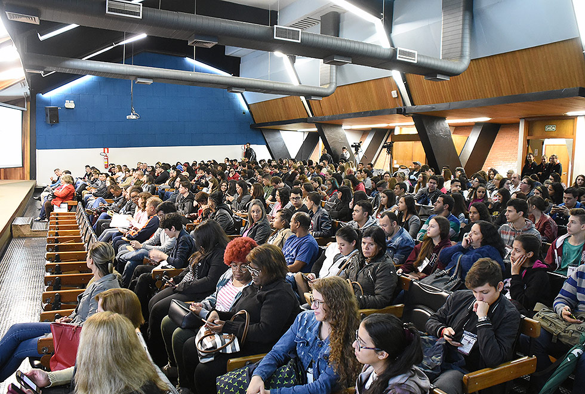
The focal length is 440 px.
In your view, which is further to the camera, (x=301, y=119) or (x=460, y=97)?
(x=301, y=119)

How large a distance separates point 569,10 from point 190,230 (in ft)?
22.7

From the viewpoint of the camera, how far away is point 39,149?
15.8 m

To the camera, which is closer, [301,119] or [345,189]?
[345,189]

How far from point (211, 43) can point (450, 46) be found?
5.20m

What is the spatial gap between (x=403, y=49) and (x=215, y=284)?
6.11 meters

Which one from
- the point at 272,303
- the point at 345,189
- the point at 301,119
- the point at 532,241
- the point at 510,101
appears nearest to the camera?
the point at 272,303

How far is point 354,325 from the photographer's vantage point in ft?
6.98

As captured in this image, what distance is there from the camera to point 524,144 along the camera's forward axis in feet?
37.9

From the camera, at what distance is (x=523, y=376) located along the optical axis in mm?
2891

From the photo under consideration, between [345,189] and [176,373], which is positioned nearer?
[176,373]

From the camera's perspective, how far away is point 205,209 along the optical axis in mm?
5887

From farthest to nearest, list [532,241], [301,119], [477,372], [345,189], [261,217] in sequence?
[301,119] → [345,189] → [261,217] → [532,241] → [477,372]

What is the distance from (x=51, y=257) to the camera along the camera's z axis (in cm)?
464

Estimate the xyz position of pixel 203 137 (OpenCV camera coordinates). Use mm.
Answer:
(-3799, -2545, 18891)

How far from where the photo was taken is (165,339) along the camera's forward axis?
312cm

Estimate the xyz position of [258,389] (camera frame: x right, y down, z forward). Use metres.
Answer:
(-0.16, 0.90, 2.07)

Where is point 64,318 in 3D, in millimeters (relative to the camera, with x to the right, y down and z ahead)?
(-1550, 827, 3000)

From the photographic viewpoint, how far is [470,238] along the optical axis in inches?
135

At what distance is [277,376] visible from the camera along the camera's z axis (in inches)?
87.0

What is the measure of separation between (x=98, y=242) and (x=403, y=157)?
1444cm

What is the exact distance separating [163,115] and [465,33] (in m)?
12.6

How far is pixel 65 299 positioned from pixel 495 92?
8955 mm
